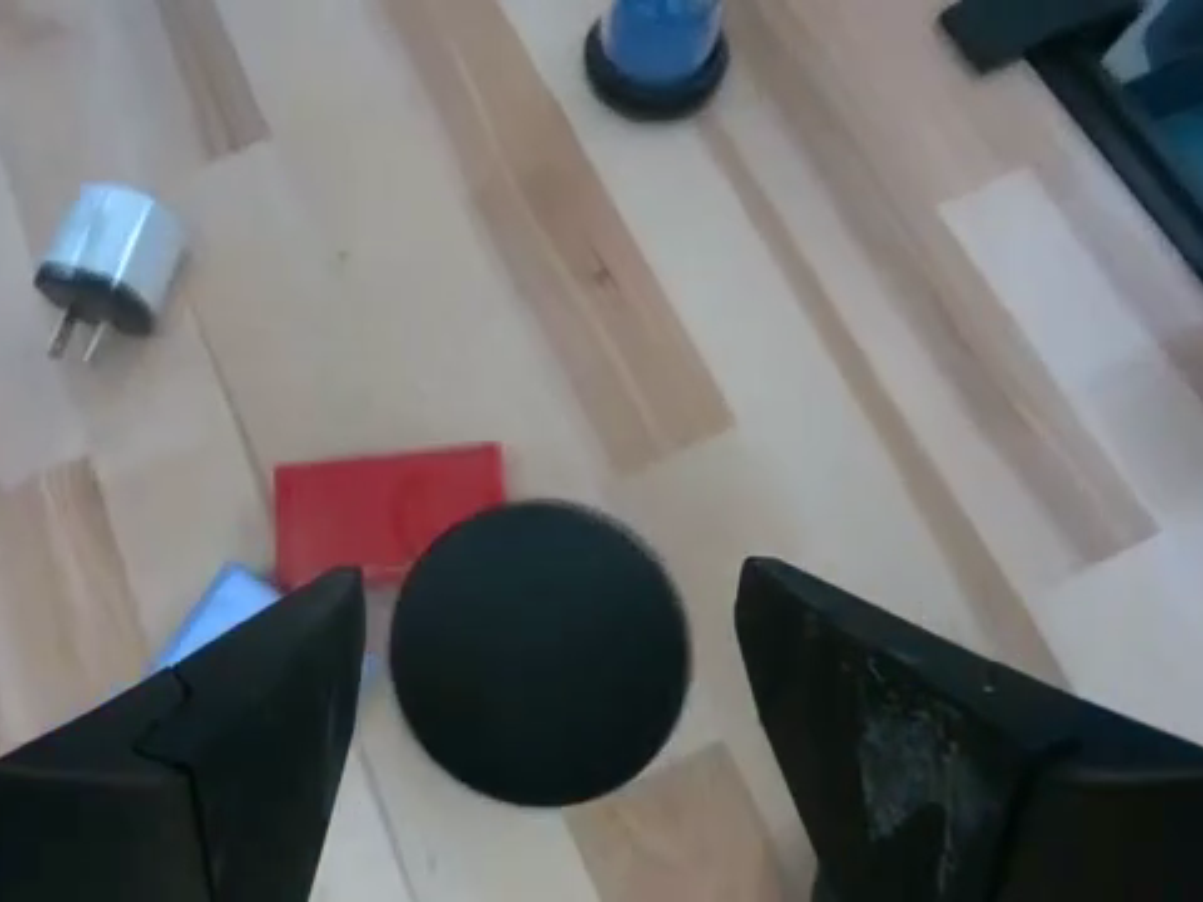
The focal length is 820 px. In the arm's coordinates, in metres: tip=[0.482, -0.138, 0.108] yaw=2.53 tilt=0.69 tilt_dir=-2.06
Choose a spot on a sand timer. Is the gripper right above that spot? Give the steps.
Sand timer: pixel (540, 655)
Going straight down, the gripper lands at: (563, 615)
Gap right in the picture ~ -0.005 m
Gap up in the picture ~ -0.006 m
Picture right, in the arm's axes = (cos(yaw), sin(yaw)) = (cos(2.53), sin(2.53)) = (-0.819, 0.574)
Picture up, in the arm's axes = (-sin(yaw), cos(yaw)) = (-0.574, -0.819)
Move = gap right * picture right + gap up * picture up = -0.005 * (-0.819, 0.574) + (-0.006) * (-0.574, -0.819) = (0.008, 0.002) m
New position = tip + move = (0.482, -0.138) + (0.008, 0.002) = (0.490, -0.136) m
Length of the move = sqrt(0.008**2 + 0.002**2) = 0.008 m
Lined up (within 0.02 m)? 0.008 < 0.02, so yes
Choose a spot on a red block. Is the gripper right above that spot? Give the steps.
Red block: pixel (389, 512)
Going straight down, the gripper lands at: (563, 615)
Gap right in the picture ~ -0.046 m
Gap up in the picture ~ 0.040 m
Picture right, in the arm's axes = (cos(yaw), sin(yaw)) = (cos(2.53), sin(2.53)) = (-0.819, 0.574)
Picture up, in the arm's axes = (-sin(yaw), cos(yaw)) = (-0.574, -0.819)
Move = gap right * picture right + gap up * picture up = -0.046 * (-0.819, 0.574) + 0.040 * (-0.574, -0.819) = (0.015, -0.059) m
New position = tip + move = (0.482, -0.138) + (0.015, -0.059) = (0.497, -0.197) m
Length of the move = sqrt(0.015**2 + (-0.059)**2) = 0.061 m
Lined up (within 0.02 m)? 0.061 >= 0.02, so no
